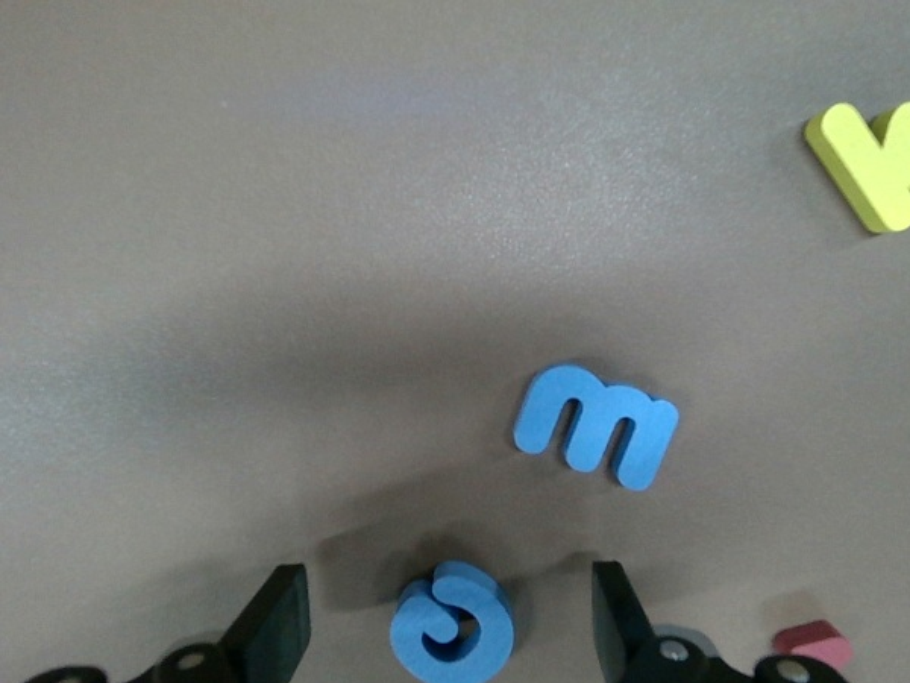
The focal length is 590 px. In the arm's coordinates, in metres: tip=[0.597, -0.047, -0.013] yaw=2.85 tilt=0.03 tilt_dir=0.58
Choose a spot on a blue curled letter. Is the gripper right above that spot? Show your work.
Blue curled letter: pixel (451, 627)
Where the gripper would land: (449, 580)
Gap right in the image: about 0.002 m
Gap up in the image: about -0.006 m
Image right, in the arm's axes = (cos(yaw), sin(yaw)) = (cos(2.85), sin(2.85)) = (-0.958, 0.287)
Image up, in the arm's axes = (-sin(yaw), cos(yaw)) = (-0.287, -0.958)
Move = gap right * image right + gap up * image up = 0.002 * (-0.958, 0.287) + (-0.006) * (-0.287, -0.958) = (0.000, 0.006) m
Goal = tip + move = (0.597, -0.047) + (0.000, 0.006) = (0.597, -0.041) m
Distance to move = sqrt(0.000^2 + 0.006^2) = 0.006 m
Lined up (within 0.02 m)? 0.006 < 0.02, so yes
